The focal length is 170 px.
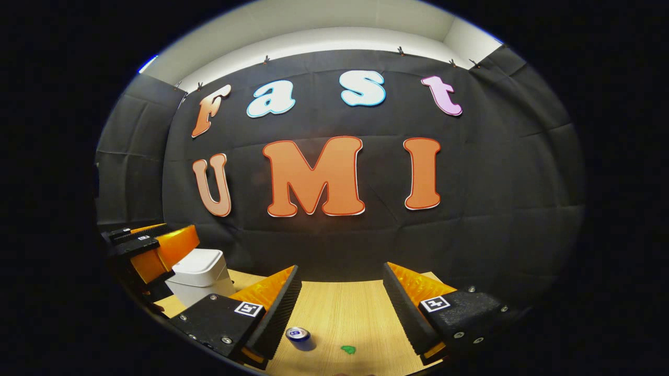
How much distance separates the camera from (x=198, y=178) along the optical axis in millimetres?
597

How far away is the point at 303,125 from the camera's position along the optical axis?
56.6 cm

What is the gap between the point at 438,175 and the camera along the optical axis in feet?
1.795

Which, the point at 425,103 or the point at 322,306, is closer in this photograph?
the point at 322,306

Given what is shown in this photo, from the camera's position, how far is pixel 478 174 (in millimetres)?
525

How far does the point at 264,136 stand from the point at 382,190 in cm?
50.5

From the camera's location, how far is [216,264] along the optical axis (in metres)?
0.318

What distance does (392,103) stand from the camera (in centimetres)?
53.9

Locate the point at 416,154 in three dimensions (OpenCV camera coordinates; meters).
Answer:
(0.295, -0.157, 0.543)

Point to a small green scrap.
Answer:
(347, 349)

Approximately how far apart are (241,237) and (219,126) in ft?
1.940

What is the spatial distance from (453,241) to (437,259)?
0.117 m

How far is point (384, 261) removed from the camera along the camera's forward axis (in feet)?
1.999

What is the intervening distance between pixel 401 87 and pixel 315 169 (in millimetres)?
538

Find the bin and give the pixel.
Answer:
[201, 274]

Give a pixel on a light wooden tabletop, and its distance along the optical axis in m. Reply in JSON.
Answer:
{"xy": [344, 308], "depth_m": 0.457}

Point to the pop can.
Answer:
[299,335]

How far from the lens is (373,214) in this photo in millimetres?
577

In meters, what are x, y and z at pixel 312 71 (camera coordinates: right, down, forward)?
(-0.102, -0.612, 0.557)

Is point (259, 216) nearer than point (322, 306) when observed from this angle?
No
